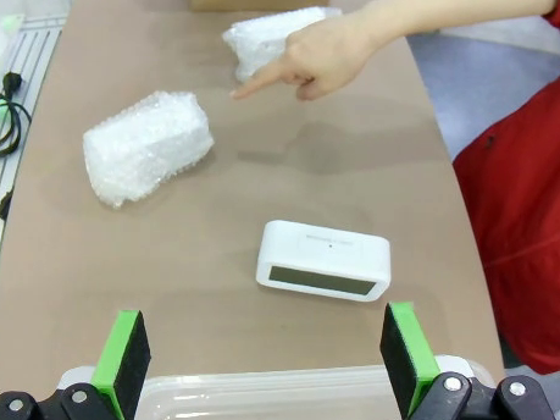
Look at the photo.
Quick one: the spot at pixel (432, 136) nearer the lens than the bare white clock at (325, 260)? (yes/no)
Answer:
No
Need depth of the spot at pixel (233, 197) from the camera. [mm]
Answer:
538 mm
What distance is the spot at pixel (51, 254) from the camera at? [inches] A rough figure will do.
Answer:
19 in
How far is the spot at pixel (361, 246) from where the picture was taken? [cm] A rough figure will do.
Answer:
44 cm
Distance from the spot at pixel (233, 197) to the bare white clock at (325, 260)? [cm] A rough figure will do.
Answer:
16 cm
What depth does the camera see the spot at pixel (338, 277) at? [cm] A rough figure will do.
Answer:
43 cm
